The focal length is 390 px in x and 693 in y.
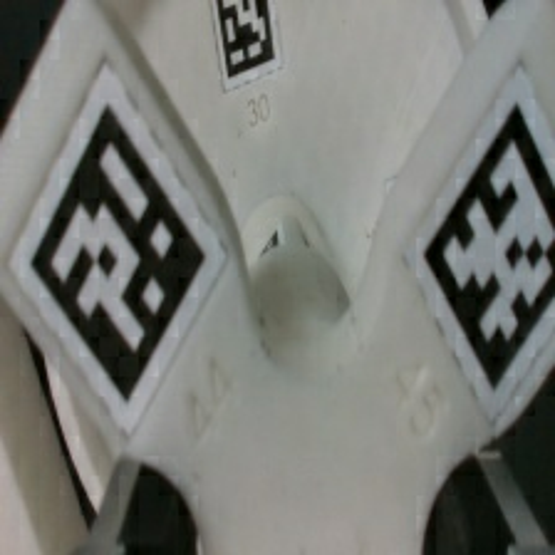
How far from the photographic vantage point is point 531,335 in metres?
0.06

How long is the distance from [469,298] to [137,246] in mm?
52

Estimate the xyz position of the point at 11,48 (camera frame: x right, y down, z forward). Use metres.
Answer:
(-0.110, -0.051, 0.159)

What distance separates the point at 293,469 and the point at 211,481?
15 mm

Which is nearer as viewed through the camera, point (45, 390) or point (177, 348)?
point (177, 348)

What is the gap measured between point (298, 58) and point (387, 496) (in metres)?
0.12

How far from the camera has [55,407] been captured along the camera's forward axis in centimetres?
17.4

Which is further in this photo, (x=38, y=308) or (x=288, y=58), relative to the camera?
(x=288, y=58)

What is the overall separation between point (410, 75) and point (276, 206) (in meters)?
0.07

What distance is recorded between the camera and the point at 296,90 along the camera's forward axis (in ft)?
0.54

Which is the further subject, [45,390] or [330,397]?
[45,390]

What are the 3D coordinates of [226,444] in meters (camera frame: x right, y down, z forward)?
(-0.010, 0.017, 0.070)

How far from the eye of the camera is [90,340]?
0.207 feet

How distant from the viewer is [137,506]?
6.8 cm

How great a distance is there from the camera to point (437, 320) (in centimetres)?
6.4

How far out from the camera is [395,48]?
0.16 m

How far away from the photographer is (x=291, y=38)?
6.41 inches

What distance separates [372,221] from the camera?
0.17 meters

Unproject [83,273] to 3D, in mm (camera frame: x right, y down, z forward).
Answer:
(-31, 0, 61)

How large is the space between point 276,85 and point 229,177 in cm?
3.0
